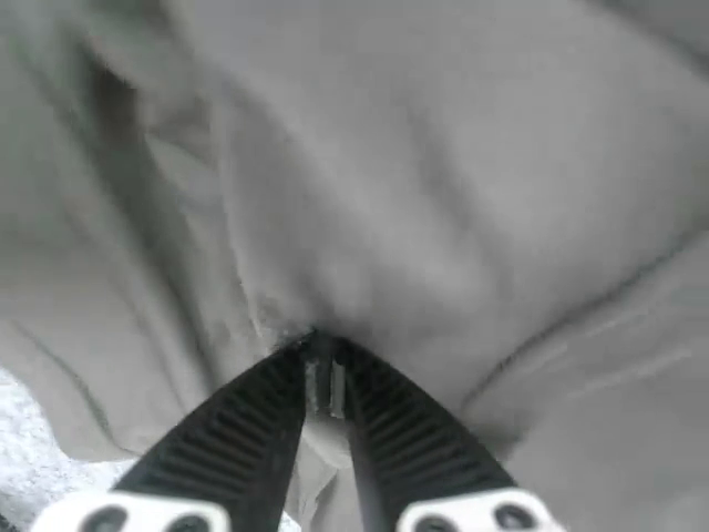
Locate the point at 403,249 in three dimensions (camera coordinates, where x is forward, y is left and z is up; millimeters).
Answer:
(117, -9, 4)

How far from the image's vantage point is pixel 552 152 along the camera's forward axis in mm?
105

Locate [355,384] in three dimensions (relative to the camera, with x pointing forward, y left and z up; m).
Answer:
(0.111, 0.002, -0.026)

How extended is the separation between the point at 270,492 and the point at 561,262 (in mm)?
80

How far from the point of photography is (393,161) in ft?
0.360

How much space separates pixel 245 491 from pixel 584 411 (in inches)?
3.76

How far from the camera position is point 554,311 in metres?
0.124

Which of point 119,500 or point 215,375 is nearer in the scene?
point 119,500

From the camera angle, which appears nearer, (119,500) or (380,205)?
(119,500)

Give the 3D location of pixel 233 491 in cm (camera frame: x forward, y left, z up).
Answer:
(8.0, 2.1, -3.6)

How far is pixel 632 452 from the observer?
140 mm

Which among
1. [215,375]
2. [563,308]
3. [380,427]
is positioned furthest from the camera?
[215,375]

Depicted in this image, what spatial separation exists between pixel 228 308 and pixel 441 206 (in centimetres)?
6.3

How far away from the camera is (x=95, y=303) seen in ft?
0.437

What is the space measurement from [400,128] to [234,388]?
0.214ft

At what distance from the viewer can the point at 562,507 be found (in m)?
0.152

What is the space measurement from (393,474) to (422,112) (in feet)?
0.233

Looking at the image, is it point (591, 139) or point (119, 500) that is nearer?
point (119, 500)

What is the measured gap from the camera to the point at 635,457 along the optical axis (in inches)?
5.53

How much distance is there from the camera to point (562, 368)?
0.428 ft

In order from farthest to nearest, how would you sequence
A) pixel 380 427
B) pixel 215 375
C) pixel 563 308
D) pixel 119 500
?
pixel 215 375, pixel 563 308, pixel 380 427, pixel 119 500

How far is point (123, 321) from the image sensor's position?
13.6 cm

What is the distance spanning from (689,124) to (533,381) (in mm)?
71
